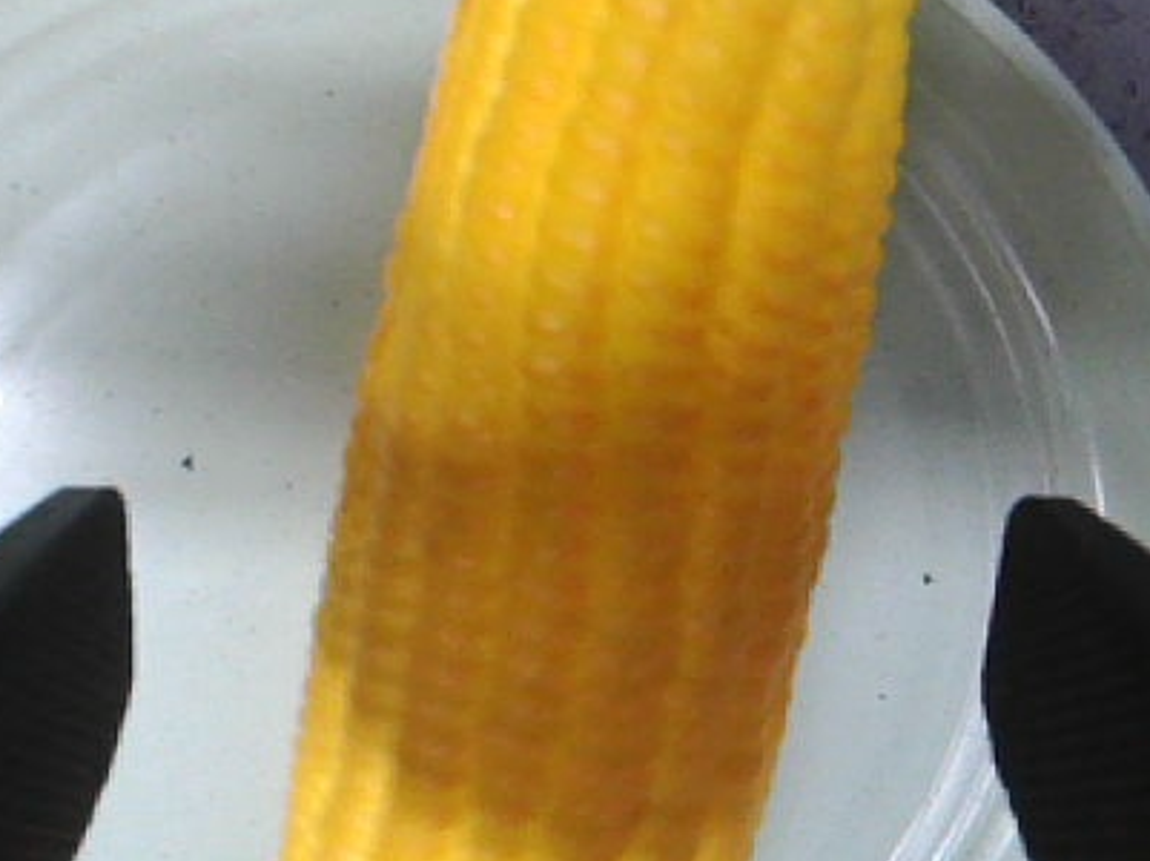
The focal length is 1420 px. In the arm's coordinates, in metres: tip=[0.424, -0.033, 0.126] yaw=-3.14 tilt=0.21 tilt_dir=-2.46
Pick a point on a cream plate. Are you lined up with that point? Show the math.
Cream plate: pixel (32, 199)
Spot straight below the gripper: (576, 589)
Offset right in the image: about -0.053 m
Offset up in the image: about 0.022 m
Image right, in the arm's axes = (cos(yaw), sin(yaw)) = (cos(-3.14), sin(-3.14)) = (-1.000, -0.002)
Image up, in the arm's axes = (-sin(yaw), cos(yaw)) = (0.002, -1.000)
Move = offset right * image right + offset up * image up = -0.053 * (-1.000, -0.002) + 0.022 * (0.002, -1.000) = (0.053, -0.022) m
New position = tip + move = (0.424, -0.033) + (0.053, -0.022) = (0.477, -0.055) m
Length of the move = sqrt(0.053^2 + (-0.022)^2) = 0.057 m
Lined up (within 0.02 m)? 0.057 >= 0.02, so no
